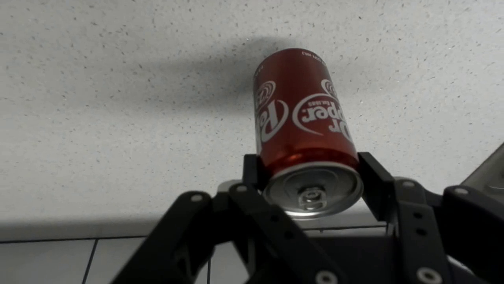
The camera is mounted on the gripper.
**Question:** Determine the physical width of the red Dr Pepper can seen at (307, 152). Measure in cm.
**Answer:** 5.2 cm

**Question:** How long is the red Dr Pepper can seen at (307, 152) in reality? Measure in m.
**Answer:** 0.113 m

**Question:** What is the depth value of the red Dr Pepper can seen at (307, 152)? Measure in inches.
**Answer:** 5.5 in

